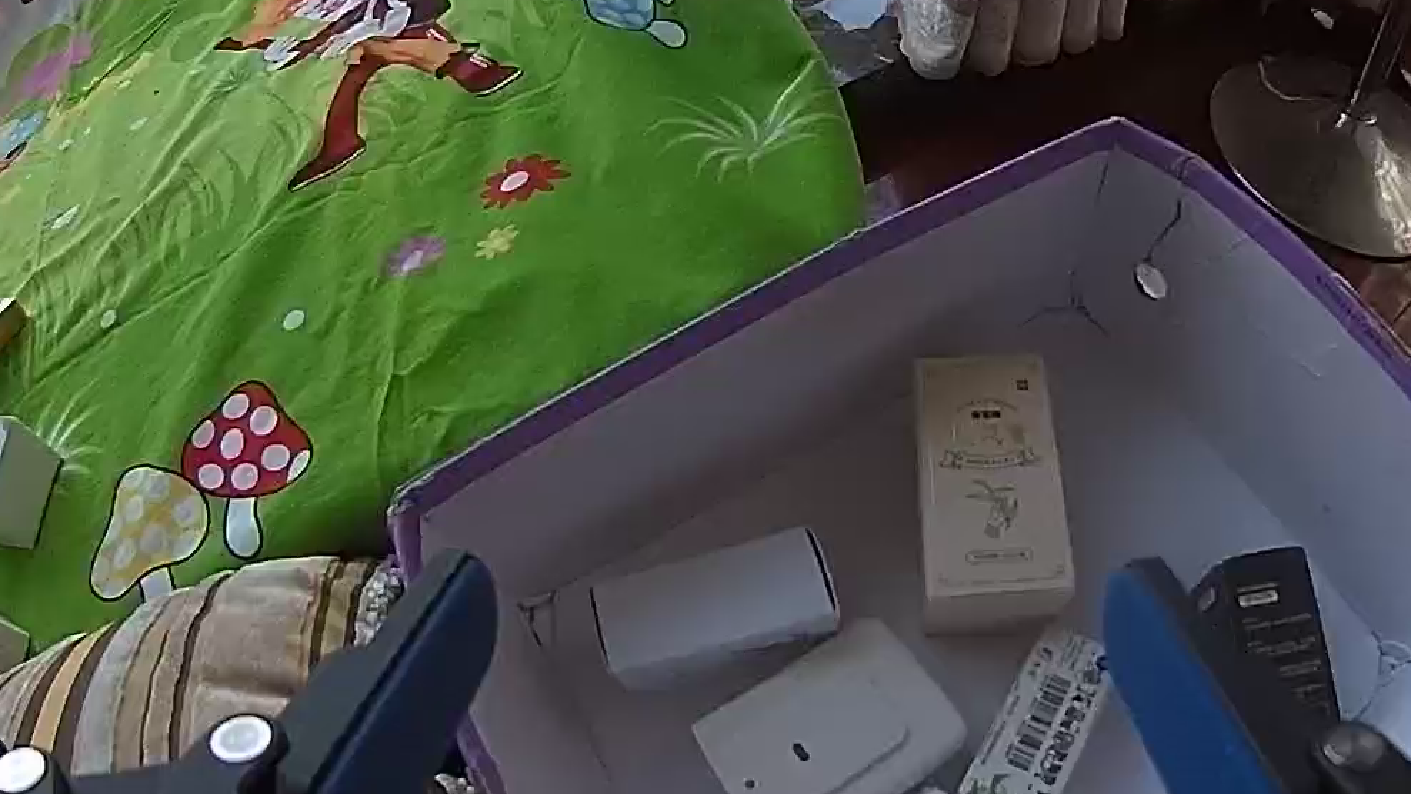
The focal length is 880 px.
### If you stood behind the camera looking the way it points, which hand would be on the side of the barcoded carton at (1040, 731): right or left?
right

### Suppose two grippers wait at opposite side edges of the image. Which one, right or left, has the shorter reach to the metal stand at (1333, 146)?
right

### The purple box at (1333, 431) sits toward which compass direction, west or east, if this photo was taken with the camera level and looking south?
west

